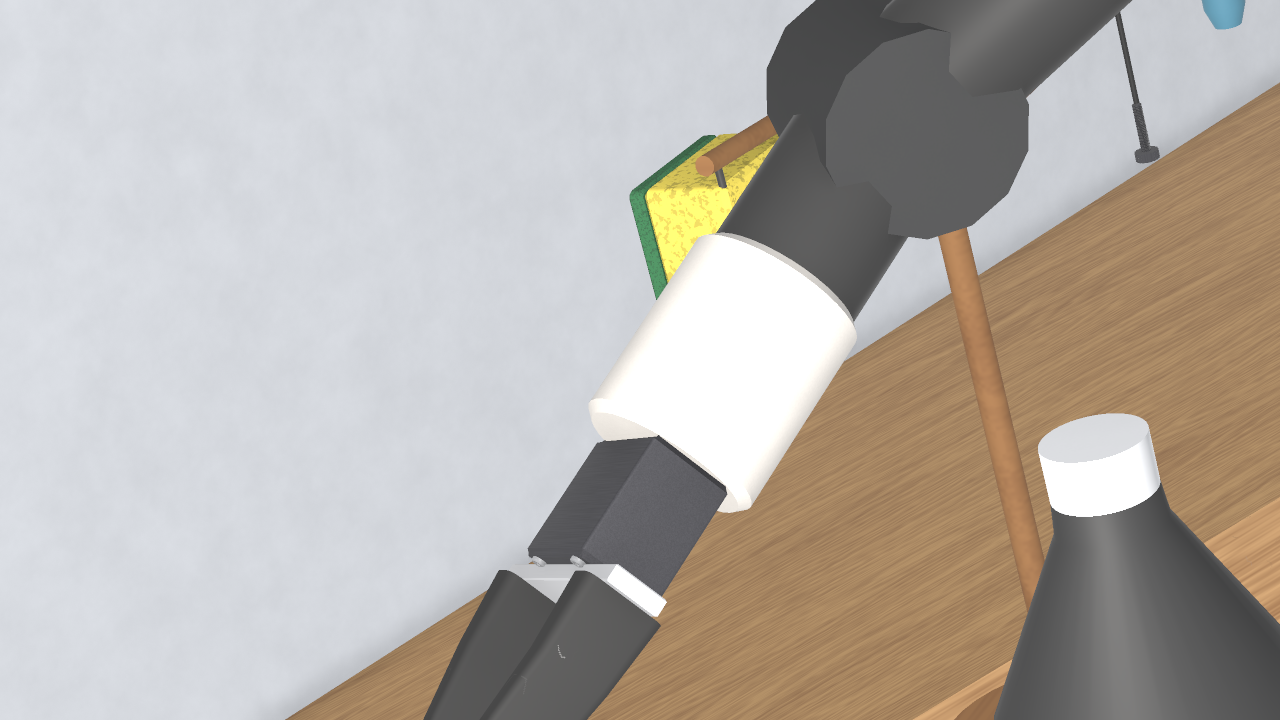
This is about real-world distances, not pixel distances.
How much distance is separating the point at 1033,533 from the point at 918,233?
0.321 m

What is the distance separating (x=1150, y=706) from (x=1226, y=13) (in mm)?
338

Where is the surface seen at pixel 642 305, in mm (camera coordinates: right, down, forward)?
(3, -67, 4125)

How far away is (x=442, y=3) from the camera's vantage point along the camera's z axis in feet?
12.682

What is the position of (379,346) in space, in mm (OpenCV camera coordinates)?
(-298, -15, 3847)

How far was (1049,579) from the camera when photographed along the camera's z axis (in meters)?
0.906

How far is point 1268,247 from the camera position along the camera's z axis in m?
4.372

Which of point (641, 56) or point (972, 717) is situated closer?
point (972, 717)

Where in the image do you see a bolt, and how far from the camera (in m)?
(1145, 150), 1.329 m

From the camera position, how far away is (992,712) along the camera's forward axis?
140.8 cm

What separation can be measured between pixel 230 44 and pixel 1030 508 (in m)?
2.434

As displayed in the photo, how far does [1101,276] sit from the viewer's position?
4.428m

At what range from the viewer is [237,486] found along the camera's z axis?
146.70 inches

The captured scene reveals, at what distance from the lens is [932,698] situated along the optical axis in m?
3.451

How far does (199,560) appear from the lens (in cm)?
370.0

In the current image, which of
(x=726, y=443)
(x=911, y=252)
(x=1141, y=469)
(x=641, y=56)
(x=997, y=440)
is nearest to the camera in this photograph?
(x=1141, y=469)

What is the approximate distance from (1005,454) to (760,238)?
1.054ft

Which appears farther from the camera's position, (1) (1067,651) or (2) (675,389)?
(2) (675,389)
